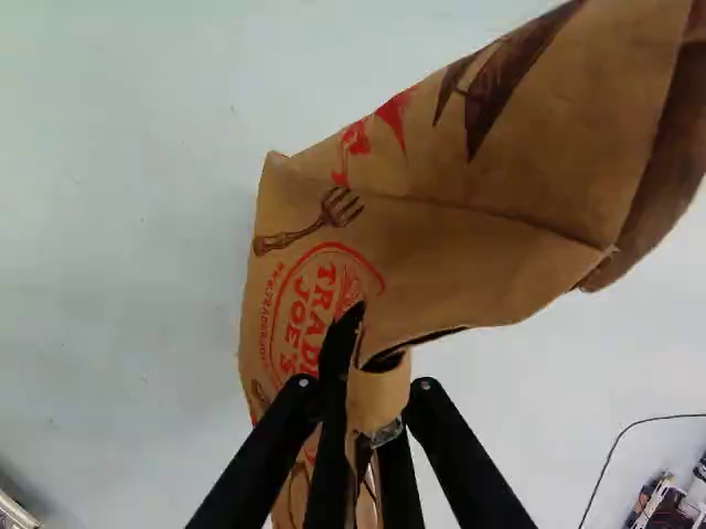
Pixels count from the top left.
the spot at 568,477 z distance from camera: 124.1 centimeters.
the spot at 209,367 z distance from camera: 48.4 centimeters.
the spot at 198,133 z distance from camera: 40.5 centimeters.
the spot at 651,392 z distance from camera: 147.3 centimeters.
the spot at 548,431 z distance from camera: 104.1 centimeters.
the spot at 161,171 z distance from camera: 39.7 centimeters.
